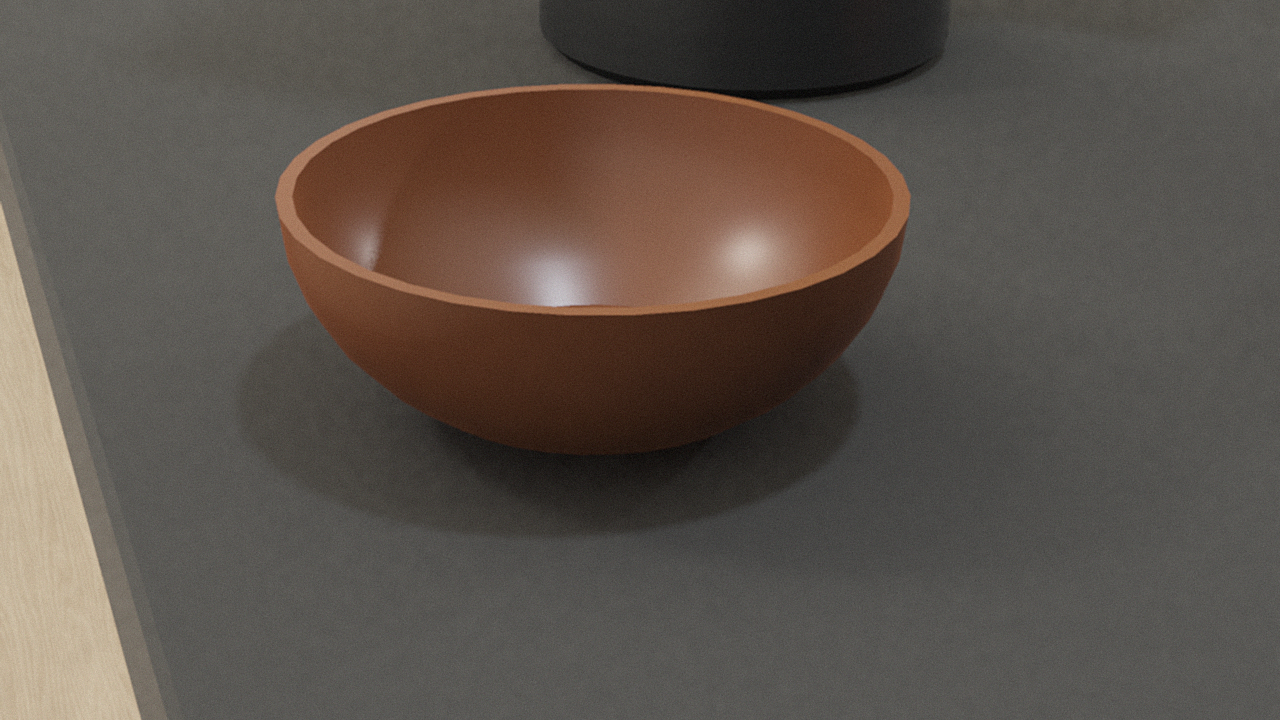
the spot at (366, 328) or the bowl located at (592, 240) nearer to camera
spot at (366, 328)

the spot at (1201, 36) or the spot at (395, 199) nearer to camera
spot at (395, 199)

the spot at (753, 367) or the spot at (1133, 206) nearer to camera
spot at (753, 367)

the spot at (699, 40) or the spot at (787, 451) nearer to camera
spot at (787, 451)

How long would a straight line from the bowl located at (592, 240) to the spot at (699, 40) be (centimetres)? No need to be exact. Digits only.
13

